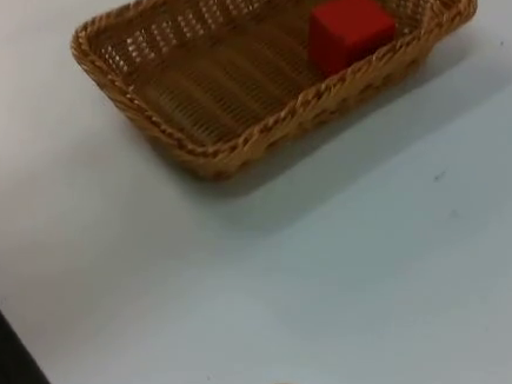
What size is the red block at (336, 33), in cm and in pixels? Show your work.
Physical span ≈ 6.7 cm
Opposite edges: (308, 49), (383, 8)
Apparent span = √((383 − 308)² + (49 − 8)²) = 85 px
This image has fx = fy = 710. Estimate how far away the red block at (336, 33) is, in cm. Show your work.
Distance = focal length × physical span / apparent span = 710 × 6.7 / 85 = 56.0 cm
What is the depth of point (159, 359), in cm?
45.2
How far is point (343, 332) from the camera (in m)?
0.458
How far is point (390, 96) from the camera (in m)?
0.600
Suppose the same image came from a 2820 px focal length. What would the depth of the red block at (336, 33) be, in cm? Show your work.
Distance = focal length × physical span / apparent span = 2820 × 6.7 / 85 = 222.3 cm
